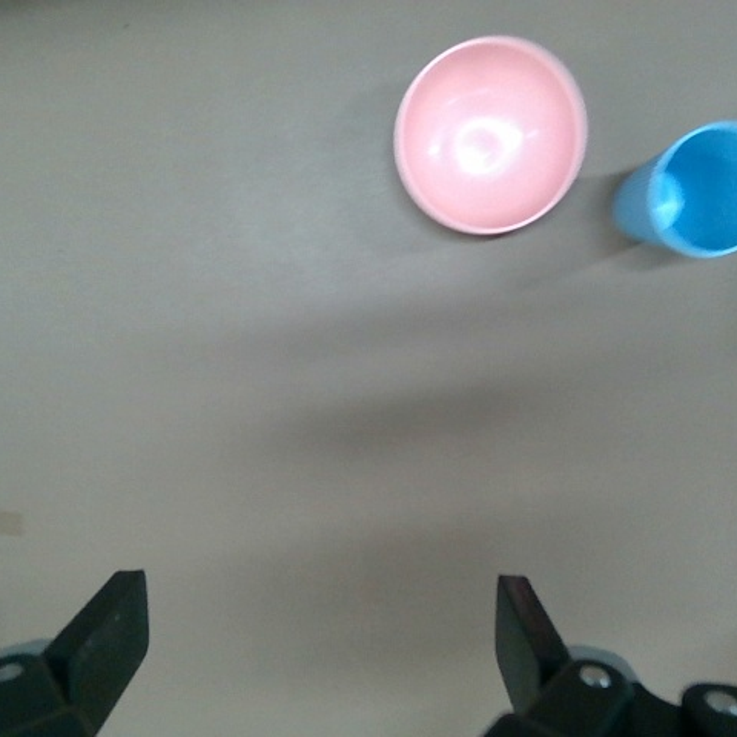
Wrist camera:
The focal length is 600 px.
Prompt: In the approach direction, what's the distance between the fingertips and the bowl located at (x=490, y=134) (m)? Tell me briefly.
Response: Around 0.328 metres to go.

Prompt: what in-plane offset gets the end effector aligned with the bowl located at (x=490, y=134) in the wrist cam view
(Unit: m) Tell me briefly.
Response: That's 0.112 metres to the right and 0.210 metres up.

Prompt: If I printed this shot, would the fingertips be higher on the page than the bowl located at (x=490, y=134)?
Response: No.

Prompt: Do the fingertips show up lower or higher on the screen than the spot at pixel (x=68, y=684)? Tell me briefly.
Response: In the photo, the fingertips appear higher than the spot at pixel (x=68, y=684).

